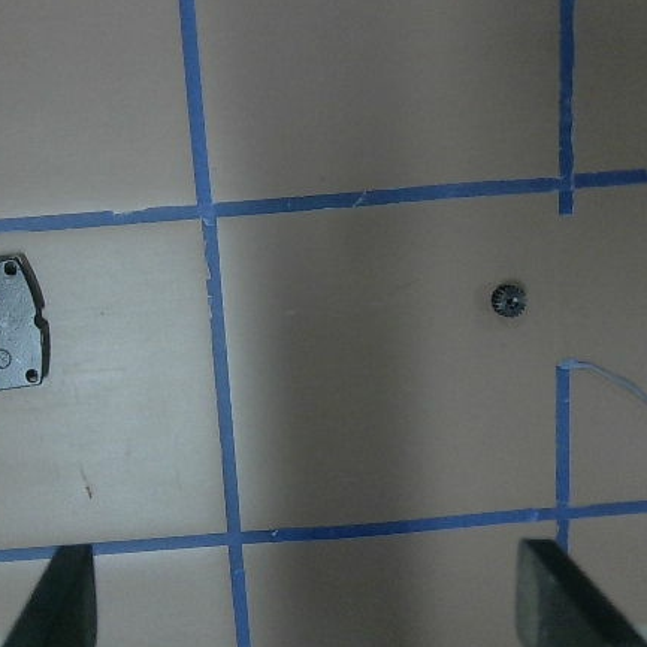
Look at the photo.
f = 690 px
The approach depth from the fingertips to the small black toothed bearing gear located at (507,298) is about 12.5 inches.
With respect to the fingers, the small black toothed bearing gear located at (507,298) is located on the right.
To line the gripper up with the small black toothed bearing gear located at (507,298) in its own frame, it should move 6.4 inches to the right and 1.1 inches up.
